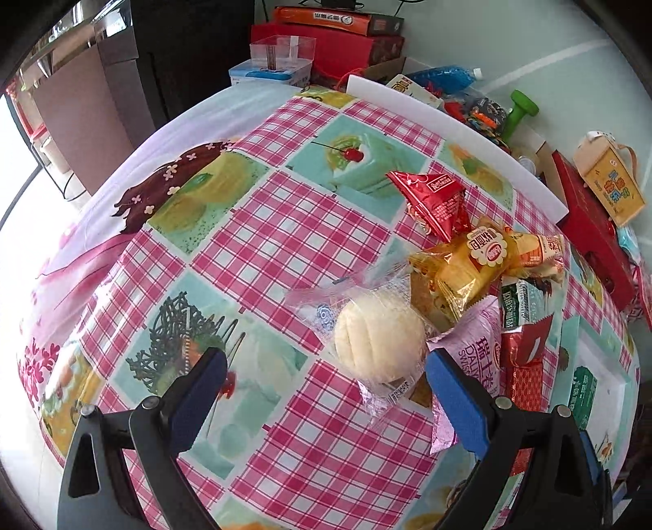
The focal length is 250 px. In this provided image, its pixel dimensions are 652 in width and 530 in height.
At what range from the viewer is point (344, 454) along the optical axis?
14.4 cm

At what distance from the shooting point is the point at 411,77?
41.8 centimetres

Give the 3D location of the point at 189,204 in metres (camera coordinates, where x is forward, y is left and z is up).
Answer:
(0.206, 0.129, 0.072)

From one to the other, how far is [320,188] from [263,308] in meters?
0.125

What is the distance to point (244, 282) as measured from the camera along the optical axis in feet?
0.600

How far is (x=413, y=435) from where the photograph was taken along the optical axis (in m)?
0.152

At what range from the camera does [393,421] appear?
0.511 ft

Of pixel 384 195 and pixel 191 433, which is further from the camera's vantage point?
pixel 384 195

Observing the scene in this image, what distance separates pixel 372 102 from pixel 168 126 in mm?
305

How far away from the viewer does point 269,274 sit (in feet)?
0.614

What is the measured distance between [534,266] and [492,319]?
145 millimetres

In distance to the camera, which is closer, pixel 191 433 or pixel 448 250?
pixel 191 433

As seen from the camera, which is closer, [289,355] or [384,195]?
[289,355]

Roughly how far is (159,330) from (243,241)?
3.93 inches

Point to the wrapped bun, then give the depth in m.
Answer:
(379, 345), 0.132 m

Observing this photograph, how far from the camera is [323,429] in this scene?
5.88 inches

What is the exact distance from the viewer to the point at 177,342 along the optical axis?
16.0cm

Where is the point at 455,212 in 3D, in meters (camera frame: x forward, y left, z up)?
(0.178, -0.106, 0.055)
